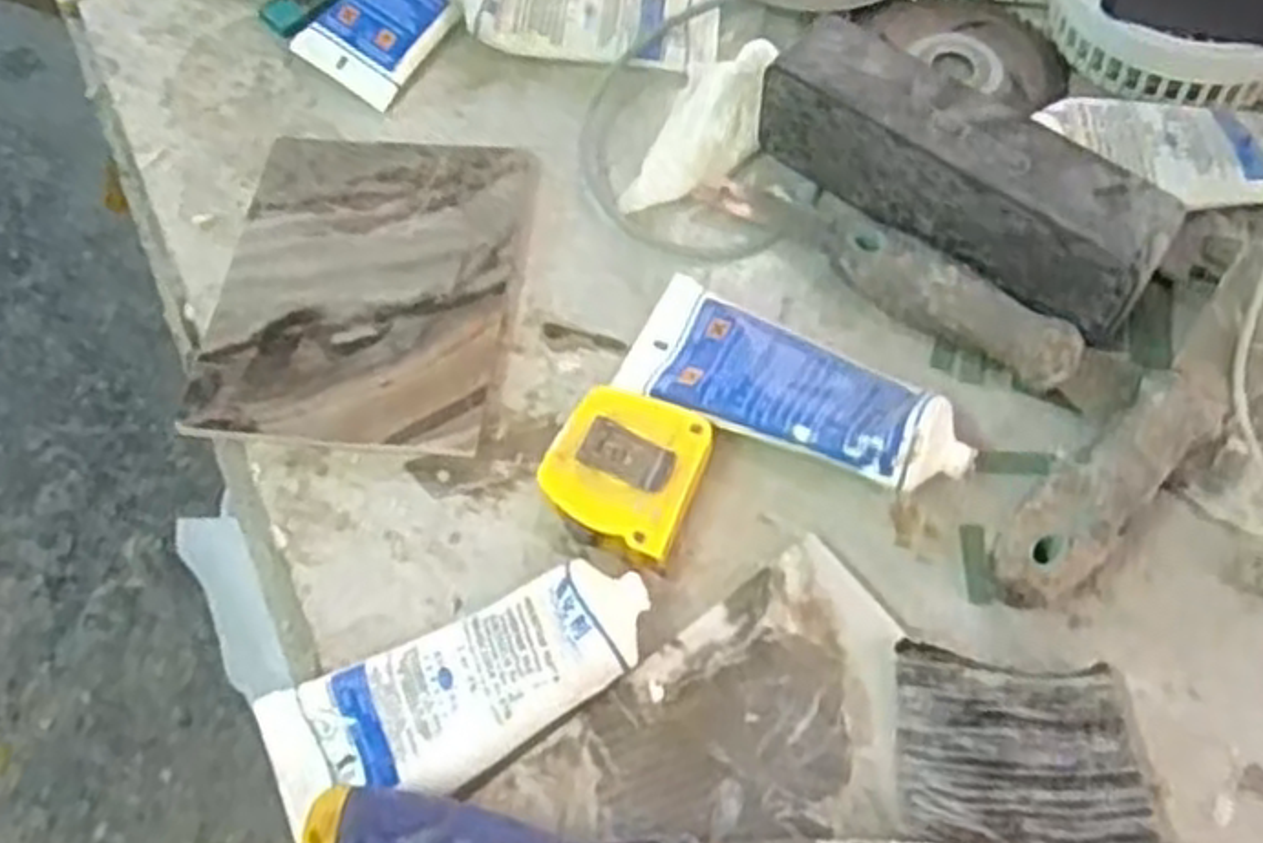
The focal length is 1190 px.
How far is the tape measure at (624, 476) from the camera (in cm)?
44.2
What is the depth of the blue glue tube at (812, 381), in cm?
45.3
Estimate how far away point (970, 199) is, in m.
0.461
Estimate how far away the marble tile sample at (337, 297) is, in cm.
50.4
